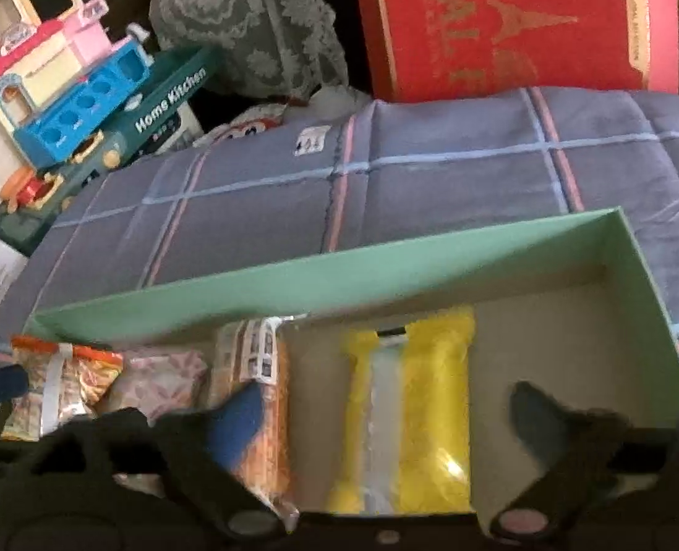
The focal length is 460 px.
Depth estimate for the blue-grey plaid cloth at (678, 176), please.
25.0 centimetres
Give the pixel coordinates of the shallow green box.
(307, 275)
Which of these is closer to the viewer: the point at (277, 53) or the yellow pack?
The yellow pack
